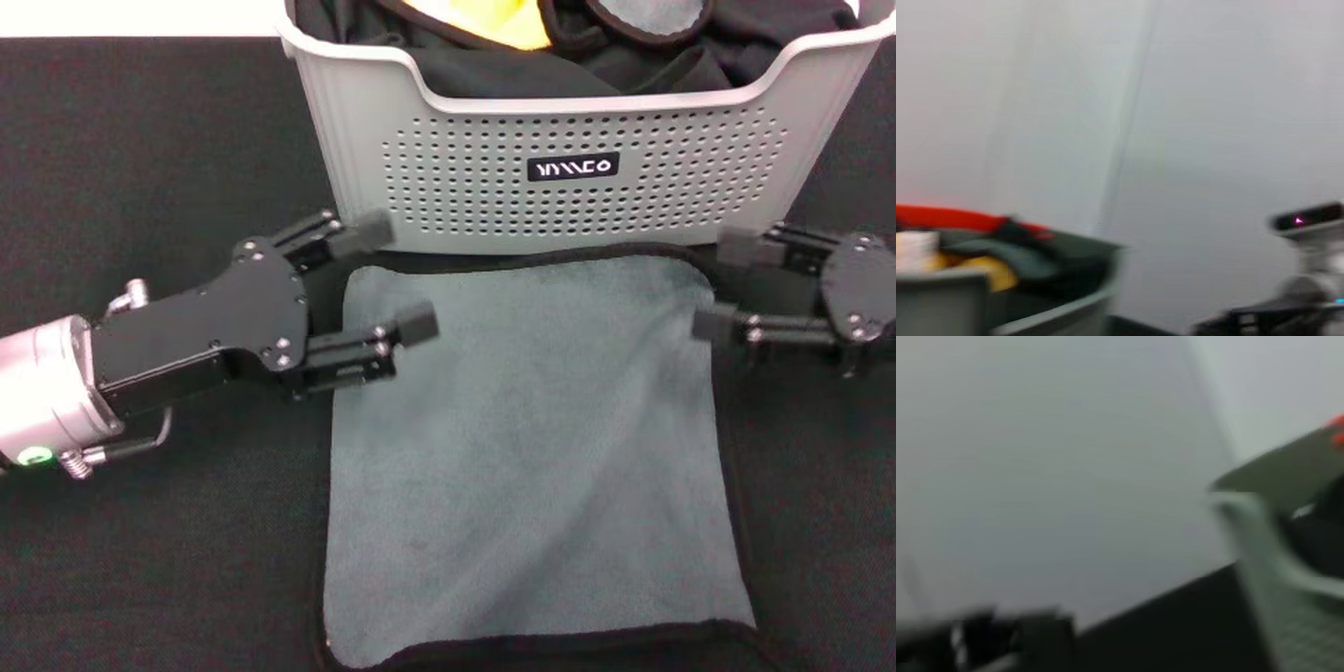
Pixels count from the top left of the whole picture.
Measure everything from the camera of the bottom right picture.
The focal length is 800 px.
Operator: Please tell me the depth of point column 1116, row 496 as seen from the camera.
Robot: Somewhere near 860 mm.
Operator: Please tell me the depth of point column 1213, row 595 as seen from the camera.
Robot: Somewhere near 865 mm.
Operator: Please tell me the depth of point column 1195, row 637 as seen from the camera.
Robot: Somewhere near 774 mm.
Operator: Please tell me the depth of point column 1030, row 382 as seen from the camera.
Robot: Somewhere near 817 mm.
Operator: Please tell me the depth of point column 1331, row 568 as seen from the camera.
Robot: Somewhere near 345 mm.
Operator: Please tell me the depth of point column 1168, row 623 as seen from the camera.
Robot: Somewhere near 825 mm.
